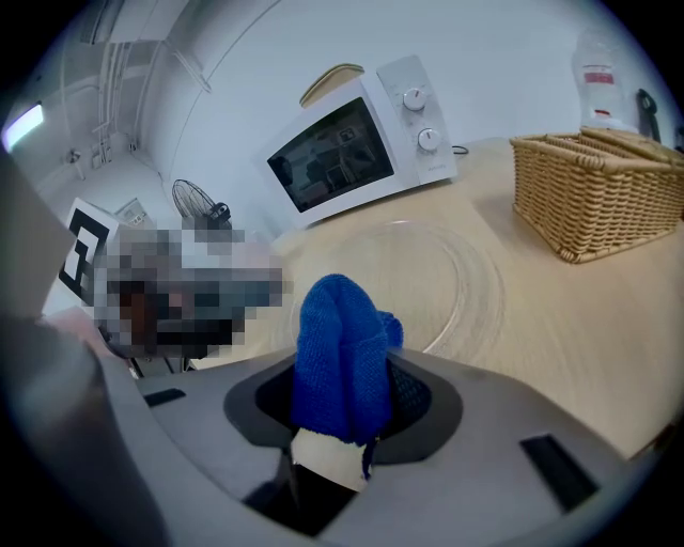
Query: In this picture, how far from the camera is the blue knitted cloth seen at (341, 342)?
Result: 3.4 inches
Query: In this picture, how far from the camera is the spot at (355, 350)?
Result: 3.2 inches
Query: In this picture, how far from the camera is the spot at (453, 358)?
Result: 3.4 inches
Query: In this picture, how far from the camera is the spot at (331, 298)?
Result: 3.8 inches
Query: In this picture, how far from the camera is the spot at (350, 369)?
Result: 3.0 inches
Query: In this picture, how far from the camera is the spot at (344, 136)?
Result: 10.7 inches
